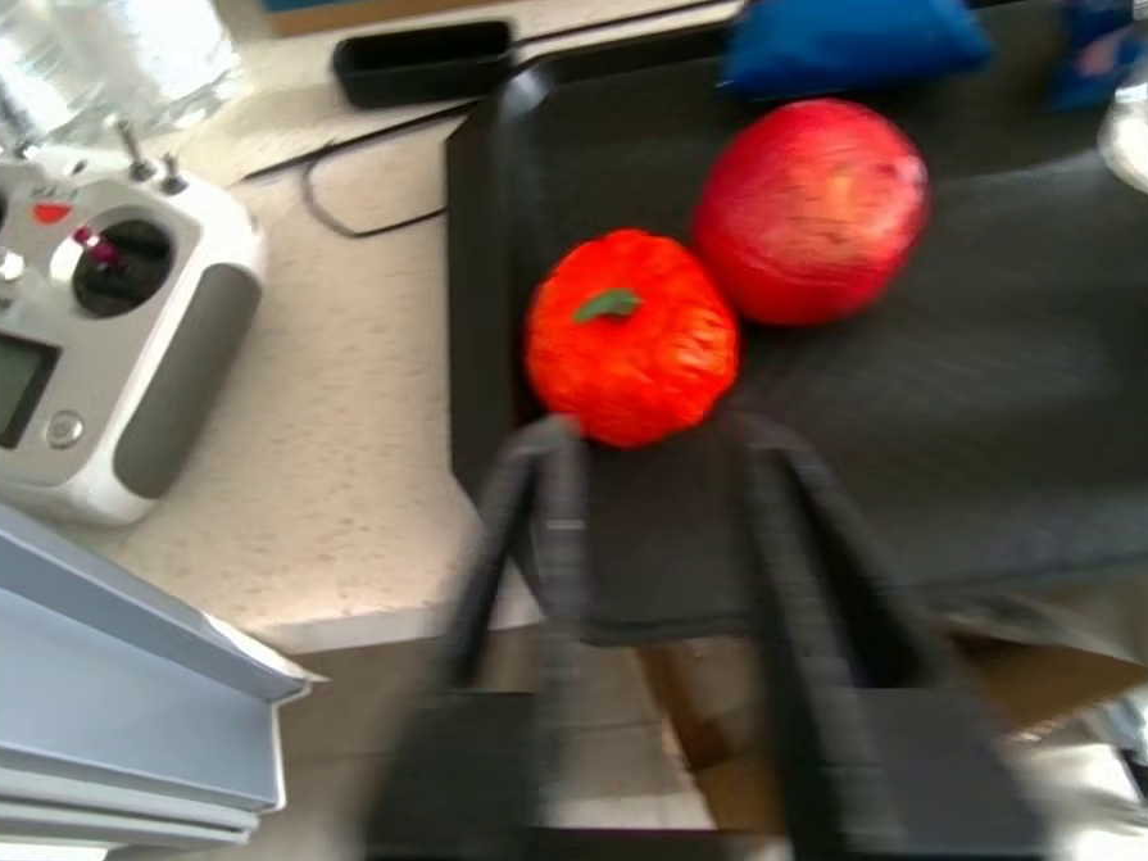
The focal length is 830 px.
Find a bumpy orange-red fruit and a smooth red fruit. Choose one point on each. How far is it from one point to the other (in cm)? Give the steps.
Bumpy orange-red fruit: pixel (633, 338), depth: about 29.9 cm
Smooth red fruit: pixel (812, 209), depth: about 30.5 cm
Gap across the image: about 8.3 cm
Depth gap = 30.5 - 29.9 = 0.6 cm
Straight-line distance = sqrt(gap across the image^2 + depth gap^2) = sqrt(8.3^2 + 0.6^2) = 8.3 cm
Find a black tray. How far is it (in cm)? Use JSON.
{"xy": [976, 425], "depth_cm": 32.7}
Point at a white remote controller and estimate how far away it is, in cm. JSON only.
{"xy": [30, 322], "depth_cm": 35.8}
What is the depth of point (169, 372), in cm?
34.9
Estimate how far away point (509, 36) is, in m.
0.478
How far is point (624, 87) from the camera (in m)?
0.438
